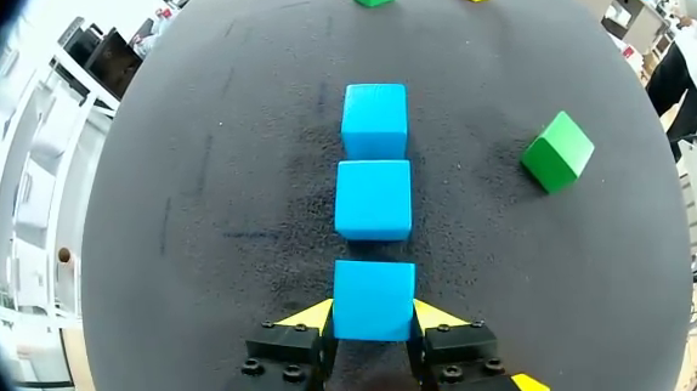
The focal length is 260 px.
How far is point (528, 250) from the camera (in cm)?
11.9
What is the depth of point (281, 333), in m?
0.073
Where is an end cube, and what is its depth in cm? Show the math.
Position in the image: (374, 300)
Edge pixels: (332, 299), (414, 303)
Apparent size = √((414 - 332)² + (303 - 299)²) = 82 px
Physical size ≈ 3.0 cm
Distance from the camera = focal length · physical size / apparent size = 260 · 3.0 / 82 = 9.5 cm
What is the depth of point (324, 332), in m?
0.082
